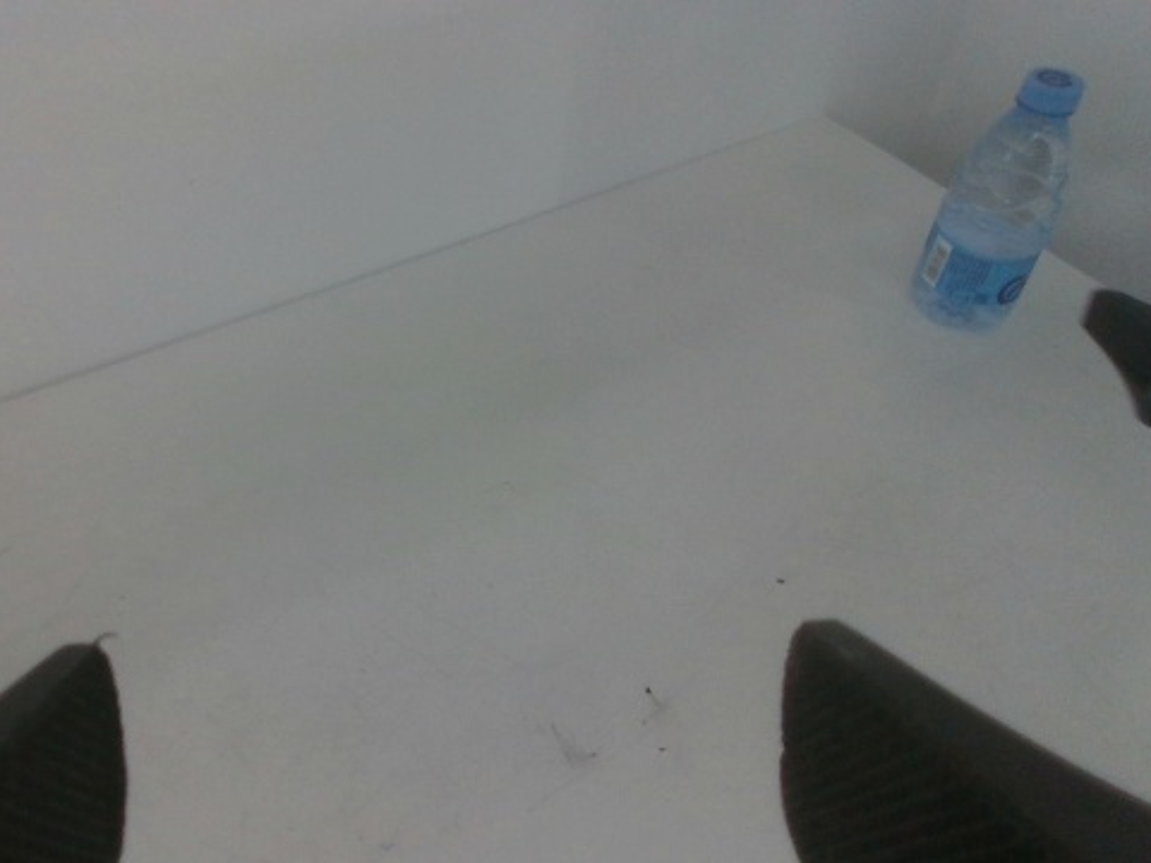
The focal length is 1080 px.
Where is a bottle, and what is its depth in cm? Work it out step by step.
Location: (996, 204)
Opposite edges: (952, 325), (1057, 70)
Size in pixels = √((1057 - 952)² + (325 - 70)²) = 276 px
True size ≈ 15.8 cm
Depth = focal length · true size / size in pixels = 1080 · 15.8 / 276 = 61.8 cm
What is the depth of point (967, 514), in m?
0.598
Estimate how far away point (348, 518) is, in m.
0.611
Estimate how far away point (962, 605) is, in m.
0.556
